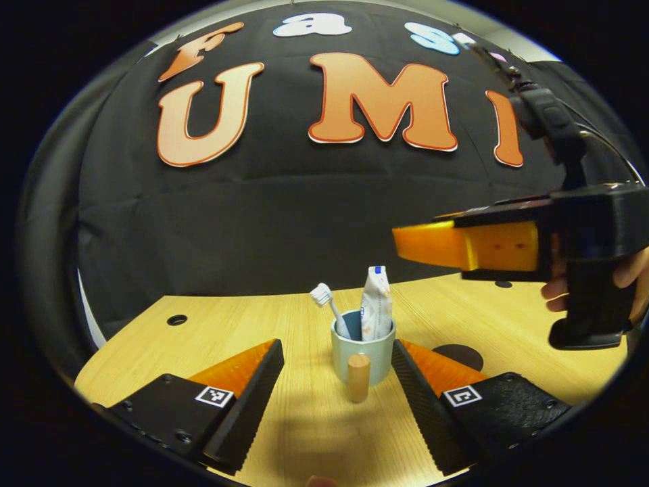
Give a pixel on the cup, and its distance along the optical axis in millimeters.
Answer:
[368,348], 216 millimeters

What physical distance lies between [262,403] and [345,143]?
52.5 centimetres

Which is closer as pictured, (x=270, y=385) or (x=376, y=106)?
(x=270, y=385)

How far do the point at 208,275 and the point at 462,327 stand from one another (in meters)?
0.618

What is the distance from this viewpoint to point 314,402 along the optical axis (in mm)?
212

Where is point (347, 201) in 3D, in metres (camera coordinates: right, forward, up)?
(0.052, 0.498, 0.113)

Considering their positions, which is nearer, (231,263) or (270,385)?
(270,385)

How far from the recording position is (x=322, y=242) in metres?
0.522

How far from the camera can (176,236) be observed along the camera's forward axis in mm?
468

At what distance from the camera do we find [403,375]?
105 millimetres

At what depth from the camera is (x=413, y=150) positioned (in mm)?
473

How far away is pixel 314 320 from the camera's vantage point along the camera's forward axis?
0.433 m

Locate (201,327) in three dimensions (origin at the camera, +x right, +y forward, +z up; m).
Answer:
(-0.281, 0.395, -0.209)

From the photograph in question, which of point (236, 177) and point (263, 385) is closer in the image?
point (263, 385)

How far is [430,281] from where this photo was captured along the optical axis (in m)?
0.573

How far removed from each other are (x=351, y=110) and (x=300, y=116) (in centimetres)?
12.1

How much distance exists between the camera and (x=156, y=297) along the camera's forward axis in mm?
502

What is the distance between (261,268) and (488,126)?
842mm
